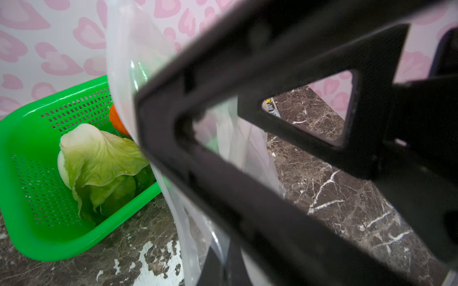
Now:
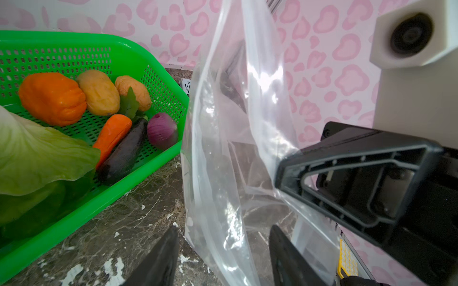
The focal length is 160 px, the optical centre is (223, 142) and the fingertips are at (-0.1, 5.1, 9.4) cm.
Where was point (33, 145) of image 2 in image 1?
[111, 151]
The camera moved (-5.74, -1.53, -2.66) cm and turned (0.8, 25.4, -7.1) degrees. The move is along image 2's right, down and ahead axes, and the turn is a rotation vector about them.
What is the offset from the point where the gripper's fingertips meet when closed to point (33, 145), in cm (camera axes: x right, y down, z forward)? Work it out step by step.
Same point in image 1: (111, 151)
Lens distortion: small
Without the rotation = (111, 151) rotated by (-0.8, -25.4, 7.1) degrees = (-59, 130)
Parallax in x = -59 − 33 = -92 px
Pixels from centre = -59 − 223 = -282 px
Depth = (focal length × move right − pixels from centre × move ahead) / parallax = (160 × (-5.74) − (-282) × (-2.66)) / (-92) = (-918.4 − 750.12) / (-92) = -1668.52 / (-92) = 18.1 cm
Right of the camera = (x − centre x) × depth / focal length = (33 − 223) × 18.1 / 160 = -21.5 cm
Down from the camera = (y − centre y) × depth / focal length = (145 − 142) × 18.1 / 160 = 0.3 cm
Offset = (right, down, depth) − fingertips = (-21.5, 0.3, 18.1) − (-0.1, 5.1, 9.4) = (-21.4, -4.8, 8.7) cm
Would closing now pinch that exact spot? no
